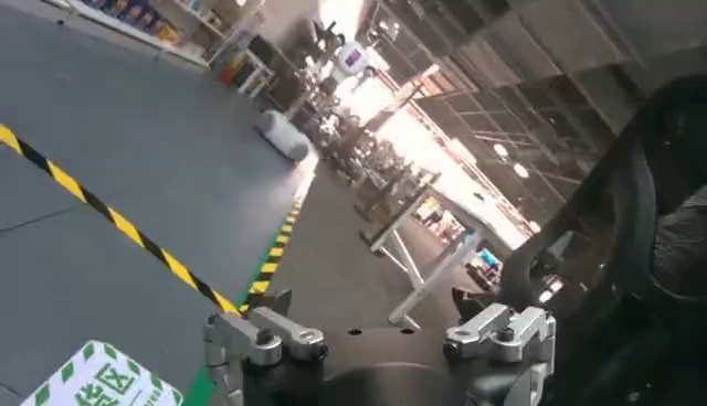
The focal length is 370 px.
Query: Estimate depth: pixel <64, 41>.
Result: 5.7 feet
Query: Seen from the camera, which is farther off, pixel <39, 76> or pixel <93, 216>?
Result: Pixel <39, 76>
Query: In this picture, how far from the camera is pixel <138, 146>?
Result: 4.8 feet
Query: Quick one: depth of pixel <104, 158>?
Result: 4.0 feet
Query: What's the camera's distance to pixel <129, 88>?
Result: 6.3 feet
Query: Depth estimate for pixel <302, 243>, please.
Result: 6.8 feet
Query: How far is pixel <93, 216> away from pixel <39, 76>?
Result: 2.5 feet
